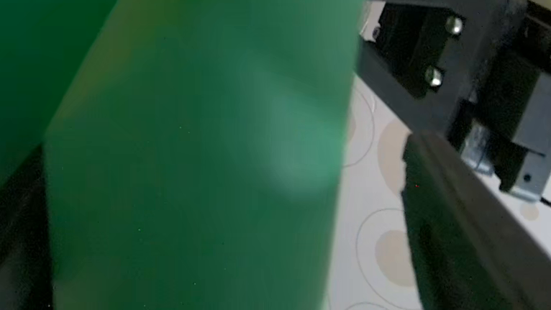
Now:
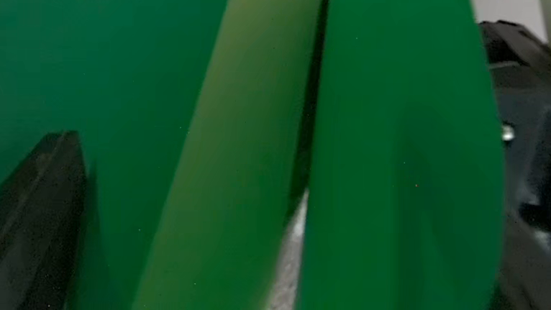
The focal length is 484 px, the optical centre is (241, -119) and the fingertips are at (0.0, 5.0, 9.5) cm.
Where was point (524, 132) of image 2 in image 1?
[472, 25]
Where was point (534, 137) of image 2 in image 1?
[481, 31]
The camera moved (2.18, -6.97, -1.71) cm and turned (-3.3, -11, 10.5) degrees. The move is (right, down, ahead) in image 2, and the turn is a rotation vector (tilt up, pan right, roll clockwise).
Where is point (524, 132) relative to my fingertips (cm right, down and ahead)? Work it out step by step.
Match in image 1: (472, 25)
Lens distortion: small
With the camera's turn undone = (472, 25) rotated by (3.3, 11, -10.5) degrees = (618, -47)
Shift in y = -47 - 132 = -179 px
Pixels from centre = -47 - (-119) = 72 px
Depth = (focal length * move down - pixels from centre * move ahead) / shift = (484 * (-6.97) - 72 * (-1.71)) / (-179) = (-3373.48 - (-123.12)) / (-179) = -3250.36 / (-179) = 18.2 cm
Right of the camera: about 10.6 cm
Down from the camera: about 8.9 cm
From the fingertips = (right, down, depth) - fingertips = (10.6, 8.9, 18.2) - (0.0, 5.0, 9.5) = (10.6, 3.9, 8.7) cm
Between the fingers? no
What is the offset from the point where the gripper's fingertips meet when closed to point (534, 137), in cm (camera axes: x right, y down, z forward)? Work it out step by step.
Match in image 1: (481, 31)
Lens distortion: small
With the camera's turn undone = (481, 31) rotated by (3.3, 11, -10.5) degrees = (630, -42)
Shift in y = -42 - 137 = -179 px
Pixels from centre = -42 - (-119) = 77 px
Depth = (focal length * move down - pixels from centre * move ahead) / shift = (484 * (-6.97) - 77 * (-1.71)) / (-179) = (-3373.48 - (-131.67)) / (-179) = -3241.81 / (-179) = 18.1 cm
Right of the camera: about 11.0 cm
Down from the camera: about 9.0 cm
From the fingertips = (right, down, depth) - fingertips = (11.0, 9.0, 18.1) - (0.0, 5.0, 9.5) = (11.0, 4.0, 8.6) cm
Between the fingers? no
